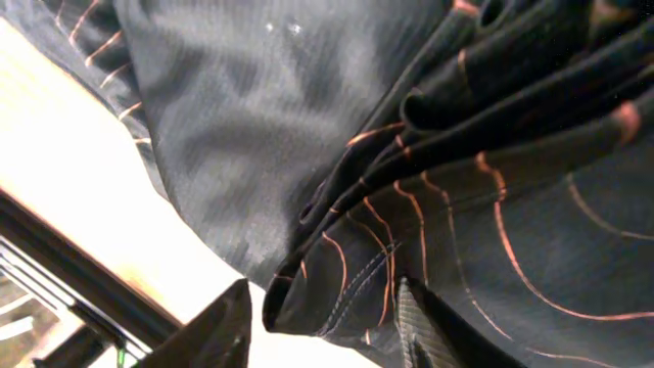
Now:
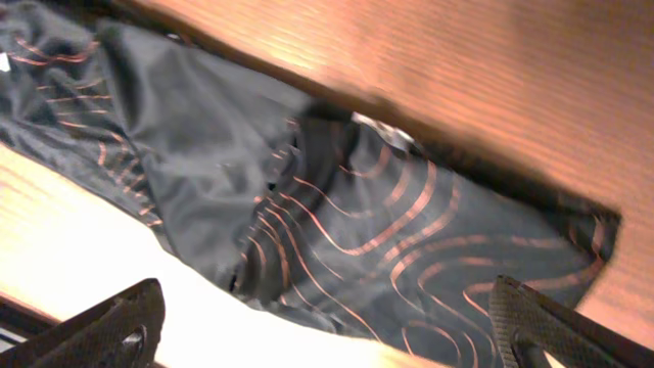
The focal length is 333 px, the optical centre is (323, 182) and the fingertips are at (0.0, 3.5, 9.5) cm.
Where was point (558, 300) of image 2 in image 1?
out of view
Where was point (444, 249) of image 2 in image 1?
out of view
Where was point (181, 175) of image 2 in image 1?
[192, 43]
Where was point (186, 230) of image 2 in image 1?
[196, 168]
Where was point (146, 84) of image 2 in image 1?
out of view
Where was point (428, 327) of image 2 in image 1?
out of view
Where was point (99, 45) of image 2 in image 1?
out of view
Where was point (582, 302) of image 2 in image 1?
out of view
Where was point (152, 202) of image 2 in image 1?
[136, 97]
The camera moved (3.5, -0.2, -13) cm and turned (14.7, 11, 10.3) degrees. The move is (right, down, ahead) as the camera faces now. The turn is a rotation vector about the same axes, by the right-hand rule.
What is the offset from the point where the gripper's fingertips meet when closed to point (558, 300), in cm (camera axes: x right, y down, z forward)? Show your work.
Same point in image 1: out of view, so can't triangulate
Estimated depth ≈ 19.8 cm
Right of the camera ≈ 14.1 cm
Down from the camera ≈ 7.1 cm
From the fingertips = (right, down, depth) − fingertips = (14.1, 7.1, 19.8) − (0.0, 3.5, 9.5) = (14.1, 3.6, 10.3) cm
Between the fingers? no
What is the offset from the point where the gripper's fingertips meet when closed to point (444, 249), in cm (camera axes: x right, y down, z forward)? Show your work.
Same point in image 1: out of view, so can't triangulate
Estimated depth ≈ 20.2 cm
Right of the camera = (x − centre x) × depth ÷ focal length = (444 − 323) × 20.2 ÷ 333 = 7.3 cm
Down from the camera = (y − centre y) × depth ÷ focal length = (249 − 182) × 20.2 ÷ 333 = 4.1 cm
From the fingertips = (right, down, depth) − fingertips = (7.3, 4.1, 20.2) − (0.0, 3.5, 9.5) = (7.3, 0.6, 10.7) cm
Between the fingers? no
